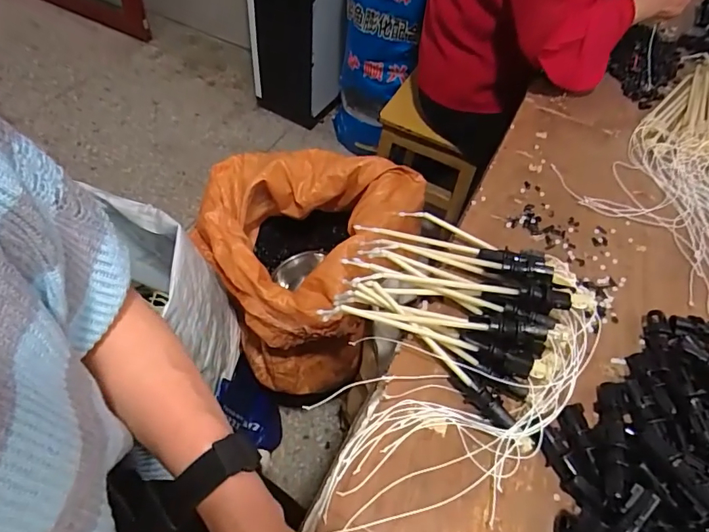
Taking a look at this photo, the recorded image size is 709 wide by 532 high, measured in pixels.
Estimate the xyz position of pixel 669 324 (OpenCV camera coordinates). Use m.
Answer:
(0.324, 0.060, 0.497)

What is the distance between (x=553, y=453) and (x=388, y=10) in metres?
1.053

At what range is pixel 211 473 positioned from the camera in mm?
284

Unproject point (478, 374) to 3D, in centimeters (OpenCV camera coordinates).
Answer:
(11.3, 9.8, 44.0)

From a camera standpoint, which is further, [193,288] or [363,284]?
[193,288]

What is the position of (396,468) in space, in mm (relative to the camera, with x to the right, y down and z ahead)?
(35, 168, 400)

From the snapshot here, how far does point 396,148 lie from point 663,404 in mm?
766

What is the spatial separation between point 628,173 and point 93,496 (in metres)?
0.685

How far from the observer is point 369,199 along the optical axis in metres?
0.832

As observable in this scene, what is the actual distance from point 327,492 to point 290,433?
708 mm

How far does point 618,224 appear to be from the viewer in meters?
0.590

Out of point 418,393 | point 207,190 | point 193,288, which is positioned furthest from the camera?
point 207,190

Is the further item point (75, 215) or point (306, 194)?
point (306, 194)

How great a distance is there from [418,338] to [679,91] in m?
0.655

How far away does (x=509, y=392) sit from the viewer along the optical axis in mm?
443

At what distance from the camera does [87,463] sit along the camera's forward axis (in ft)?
0.692

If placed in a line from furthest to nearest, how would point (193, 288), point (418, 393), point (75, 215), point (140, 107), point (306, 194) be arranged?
point (140, 107) > point (306, 194) > point (193, 288) > point (418, 393) > point (75, 215)

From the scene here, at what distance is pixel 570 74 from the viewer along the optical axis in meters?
0.703

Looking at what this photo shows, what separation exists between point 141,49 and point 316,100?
744mm

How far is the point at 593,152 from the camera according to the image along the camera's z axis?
0.673 m

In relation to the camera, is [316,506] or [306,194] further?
[306,194]

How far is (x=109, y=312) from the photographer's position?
29.9 cm

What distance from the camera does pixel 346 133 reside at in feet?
4.884
